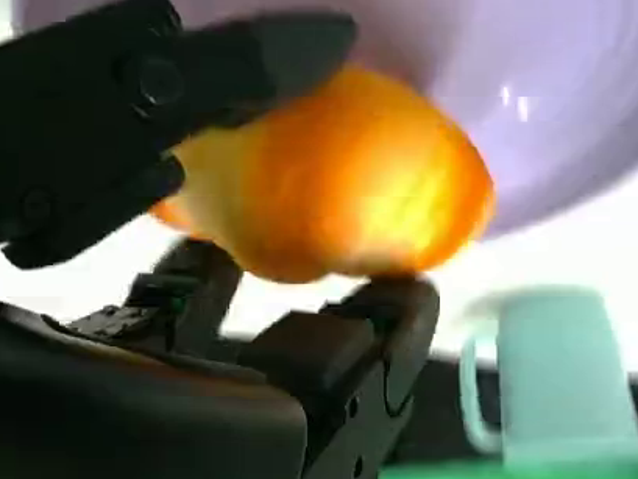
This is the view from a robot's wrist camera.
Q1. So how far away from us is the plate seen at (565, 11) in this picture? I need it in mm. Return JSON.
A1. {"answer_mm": 178}

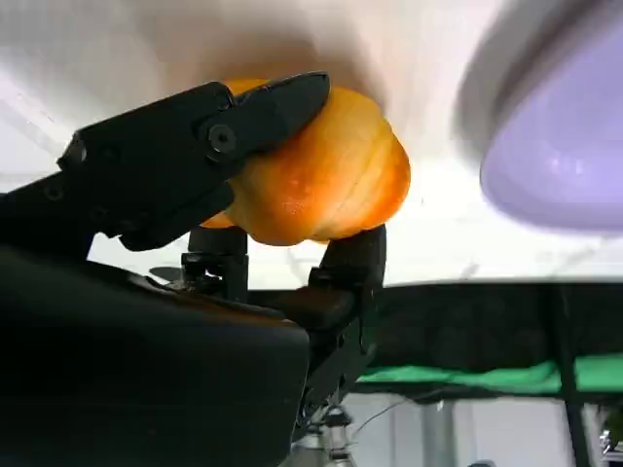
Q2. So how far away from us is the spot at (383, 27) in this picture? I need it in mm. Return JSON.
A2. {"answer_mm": 130}

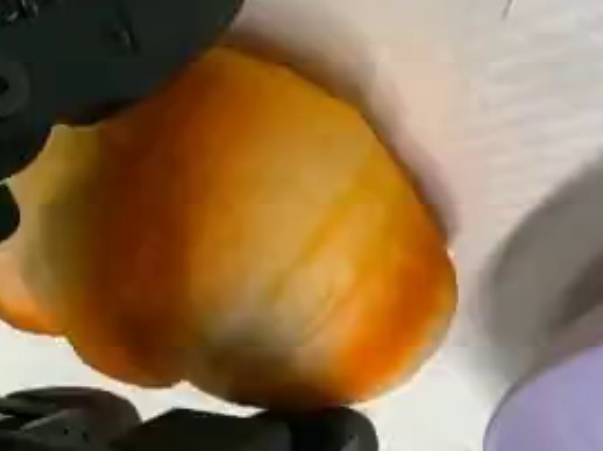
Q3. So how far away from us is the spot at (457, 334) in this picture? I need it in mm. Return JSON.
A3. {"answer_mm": 211}

